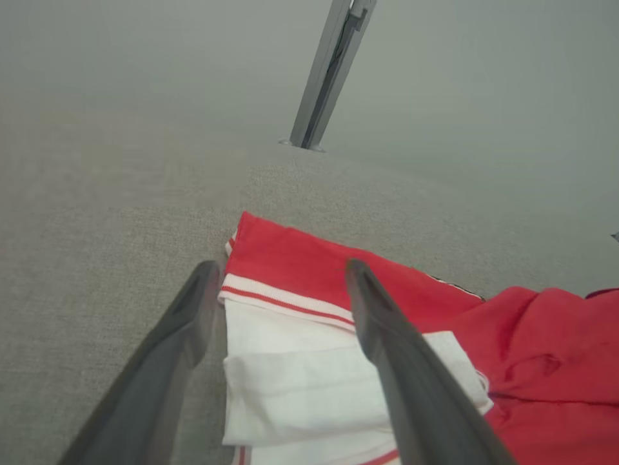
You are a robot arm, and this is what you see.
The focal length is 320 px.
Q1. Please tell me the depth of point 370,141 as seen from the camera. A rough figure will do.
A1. 75cm.

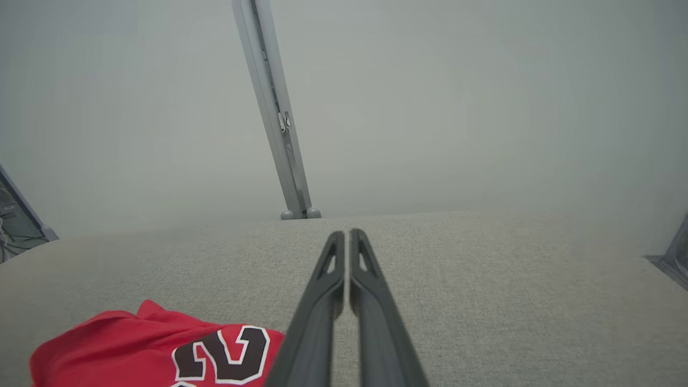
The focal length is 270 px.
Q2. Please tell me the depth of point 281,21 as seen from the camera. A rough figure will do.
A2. 55cm.

